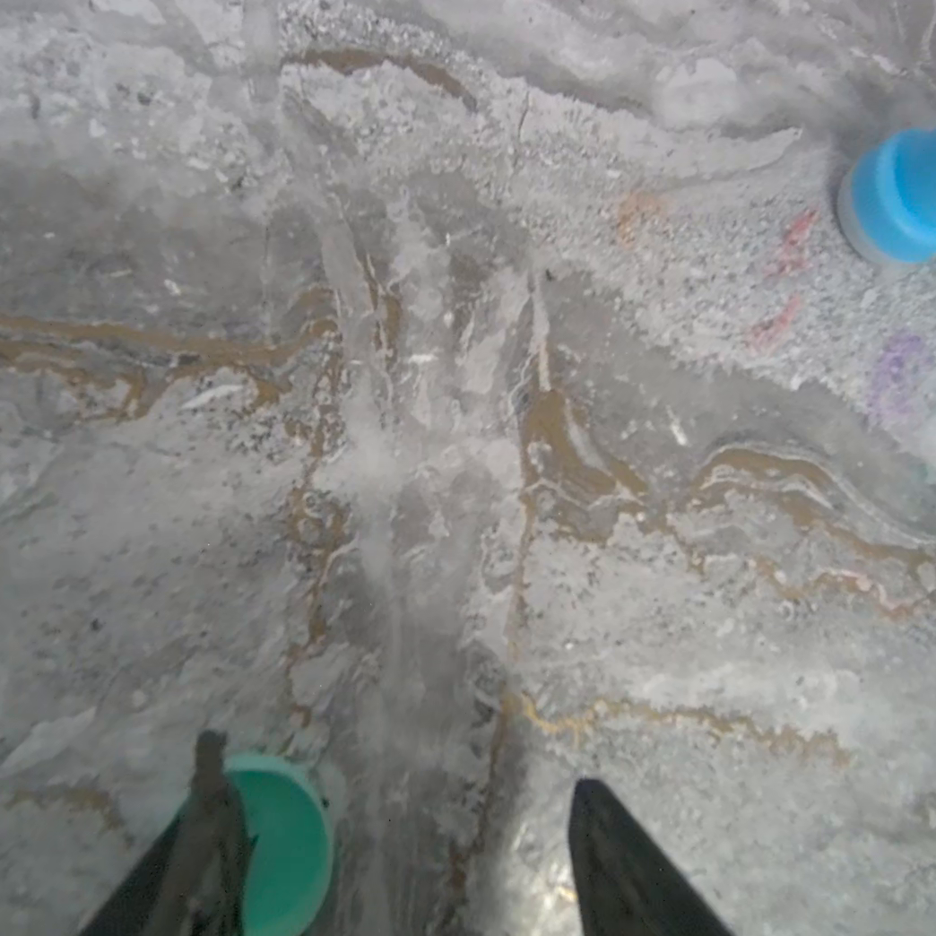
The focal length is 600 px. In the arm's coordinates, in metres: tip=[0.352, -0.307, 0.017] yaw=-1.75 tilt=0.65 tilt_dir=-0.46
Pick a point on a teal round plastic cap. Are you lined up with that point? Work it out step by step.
Teal round plastic cap: pixel (286, 853)
Where the gripper would land if lowered straight down: (400, 802)
Offset right in the image ≈ -0.019 m
Offset up in the image ≈ -0.003 m
Image right, in the arm's axes = (cos(yaw), sin(yaw)) = (cos(-1.75), sin(-1.75)) = (-0.178, -0.984)
Image up, in the arm's axes = (-sin(yaw), cos(yaw)) = (0.984, -0.178)
Move = offset right × image right + offset up × image up = -0.019 × (-0.178, -0.984) + (-0.003) × (0.984, -0.178) = (0.000, 0.019) m
Goal = tip + move = (0.352, -0.307) + (0.000, 0.019) = (0.352, -0.288) m
Length of the move = √(0.000² + 0.019²) = 0.019 m
Lined up (within 0.02 m)? 0.019 < 0.02, so yes
